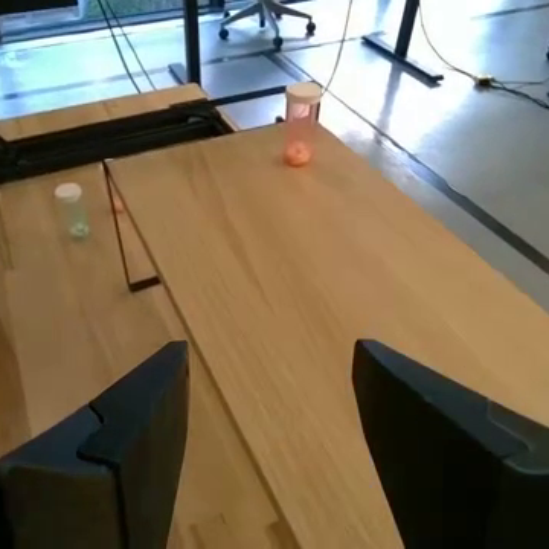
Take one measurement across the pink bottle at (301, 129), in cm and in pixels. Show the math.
Actual size ≈ 6.2 cm
Edge pixels: (301, 165), (303, 83)
Size in the image = √((303 − 301)² + (165 − 83)²) = 82 px
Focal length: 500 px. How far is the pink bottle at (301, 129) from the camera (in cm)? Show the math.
Depth = focal length × actual size ÷ size in the image = 500 × 6.2 ÷ 82 = 37.8 cm
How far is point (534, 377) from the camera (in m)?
0.260
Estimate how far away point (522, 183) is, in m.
2.093
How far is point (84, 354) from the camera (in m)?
0.445
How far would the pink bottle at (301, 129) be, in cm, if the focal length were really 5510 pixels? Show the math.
Depth = focal length × actual size ÷ size in the image = 5510 × 6.2 ÷ 82 = 416.6 cm
